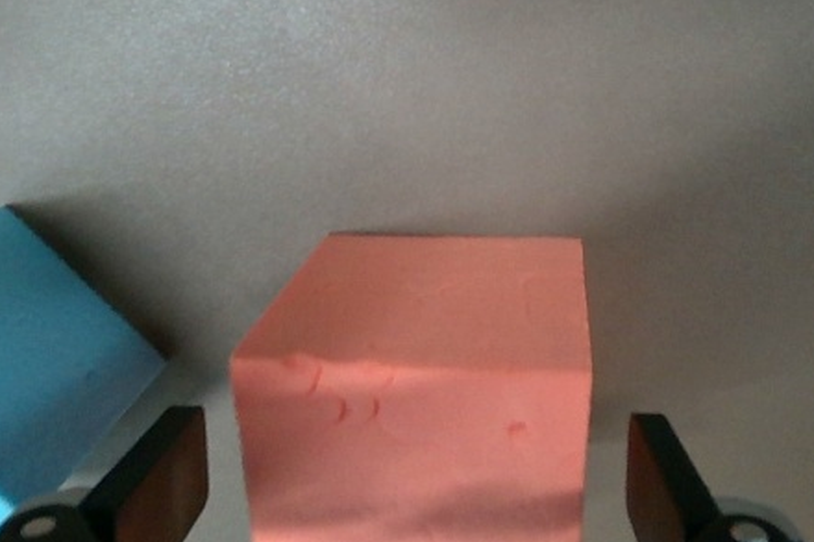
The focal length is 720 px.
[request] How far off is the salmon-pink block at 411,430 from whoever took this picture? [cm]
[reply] Around 12.0 centimeters
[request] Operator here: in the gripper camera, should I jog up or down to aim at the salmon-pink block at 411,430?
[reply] Up
